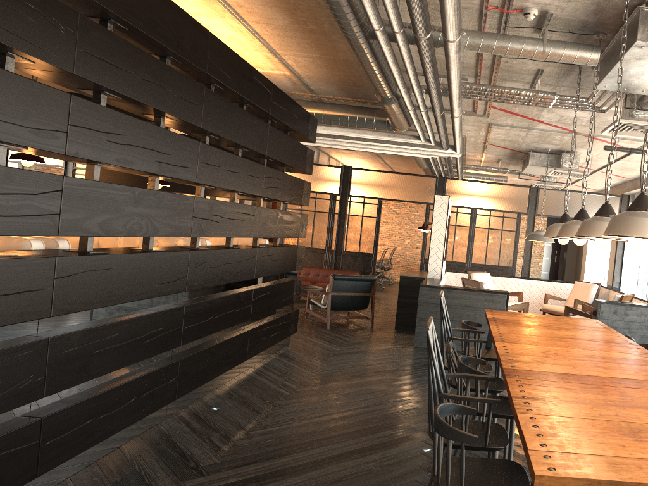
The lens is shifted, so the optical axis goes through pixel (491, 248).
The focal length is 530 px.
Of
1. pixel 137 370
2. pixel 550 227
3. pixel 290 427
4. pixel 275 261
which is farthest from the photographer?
pixel 275 261

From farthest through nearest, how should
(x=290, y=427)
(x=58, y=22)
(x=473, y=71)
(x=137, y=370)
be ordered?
(x=473, y=71), (x=290, y=427), (x=137, y=370), (x=58, y=22)

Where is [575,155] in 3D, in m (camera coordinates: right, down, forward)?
(1.39, -1.53, 8.71)

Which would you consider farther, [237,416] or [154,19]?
[237,416]

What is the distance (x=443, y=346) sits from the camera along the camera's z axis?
4.12 metres

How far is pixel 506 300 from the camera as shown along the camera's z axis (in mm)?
6935

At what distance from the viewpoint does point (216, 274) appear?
4148mm

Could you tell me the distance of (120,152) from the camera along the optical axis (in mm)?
2877

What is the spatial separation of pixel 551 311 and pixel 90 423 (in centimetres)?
723

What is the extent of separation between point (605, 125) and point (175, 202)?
501 cm

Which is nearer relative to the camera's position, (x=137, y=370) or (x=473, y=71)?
(x=137, y=370)

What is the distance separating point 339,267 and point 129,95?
27.0 ft

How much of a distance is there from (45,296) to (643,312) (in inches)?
244

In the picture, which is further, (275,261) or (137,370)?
(275,261)

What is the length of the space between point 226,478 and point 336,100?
16.5 ft

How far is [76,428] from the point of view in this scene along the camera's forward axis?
2.75m

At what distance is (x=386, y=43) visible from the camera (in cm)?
354

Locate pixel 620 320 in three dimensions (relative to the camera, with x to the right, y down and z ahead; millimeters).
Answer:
(1730, 963, 7019)

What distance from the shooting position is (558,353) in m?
3.44

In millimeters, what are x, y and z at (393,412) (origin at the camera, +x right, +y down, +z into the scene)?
(-792, 1346, 4320)

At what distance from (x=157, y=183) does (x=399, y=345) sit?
399cm

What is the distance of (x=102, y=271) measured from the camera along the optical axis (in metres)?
2.83

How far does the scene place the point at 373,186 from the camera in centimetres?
1097
